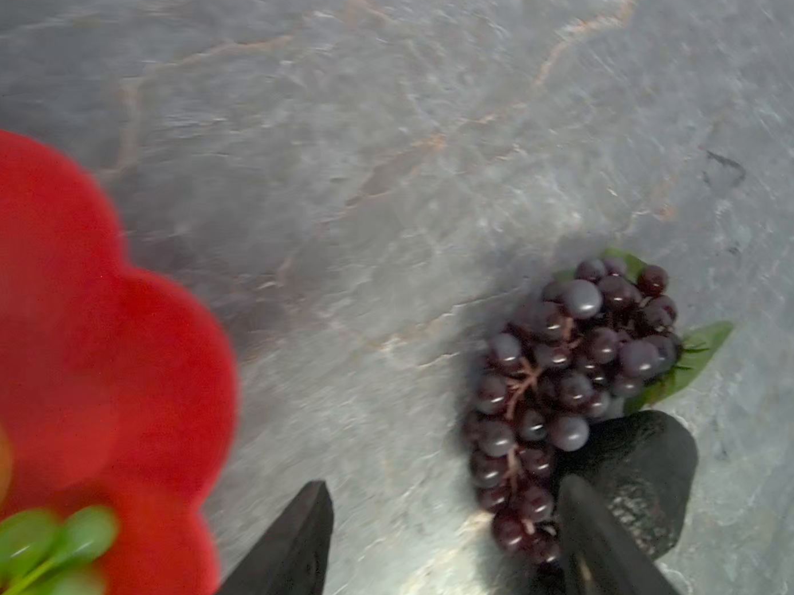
Which thirds line could the red fruit bowl at pixel 58,367 reach without crossing the centre of the frame: right or left? Format: JSON
Answer: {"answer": "left"}
Which way must the camera pan, left or right, for the red fruit bowl at pixel 58,367 to arrive at the middle of the frame? Format: JSON
Answer: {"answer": "left"}
Would the green leaf at pixel 673,383 have to move rightward in the picture to reach its centre? Format: JSON
Answer: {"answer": "no"}
